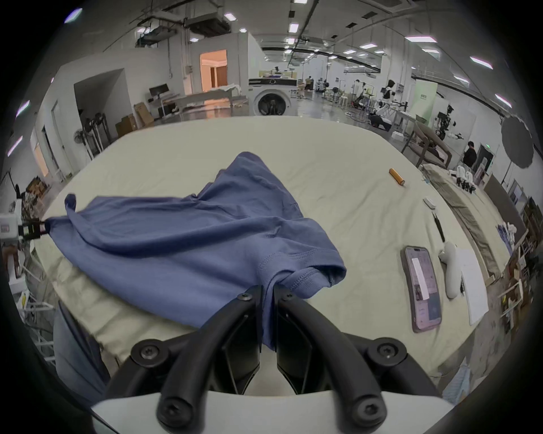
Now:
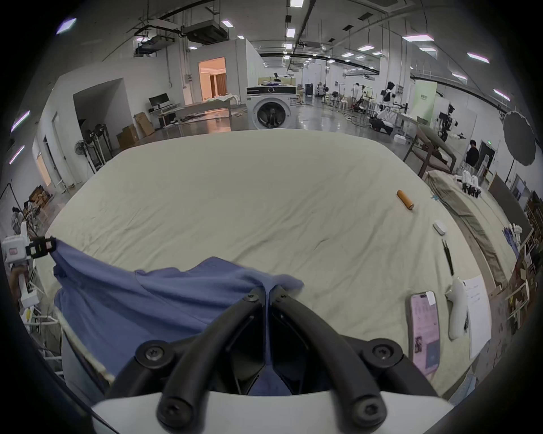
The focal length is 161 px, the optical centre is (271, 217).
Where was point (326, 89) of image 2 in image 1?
[326, 84]
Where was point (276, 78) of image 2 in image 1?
[277, 71]
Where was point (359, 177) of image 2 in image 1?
[353, 155]
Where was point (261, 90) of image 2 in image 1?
[263, 81]
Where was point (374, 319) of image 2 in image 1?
[372, 263]
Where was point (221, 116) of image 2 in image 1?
[219, 107]
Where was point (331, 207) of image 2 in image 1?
[327, 174]
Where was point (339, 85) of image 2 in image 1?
[340, 81]
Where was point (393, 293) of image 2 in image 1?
[387, 244]
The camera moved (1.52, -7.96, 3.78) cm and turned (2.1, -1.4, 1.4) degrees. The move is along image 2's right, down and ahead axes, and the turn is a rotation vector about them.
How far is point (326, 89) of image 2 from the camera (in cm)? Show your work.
In image 1: (326, 84)
Lens distortion: too large to triangulate
Depth ≈ 556.1 cm
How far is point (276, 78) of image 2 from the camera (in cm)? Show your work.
In image 1: (277, 71)
Lens distortion: too large to triangulate
Depth ≈ 511.2 cm
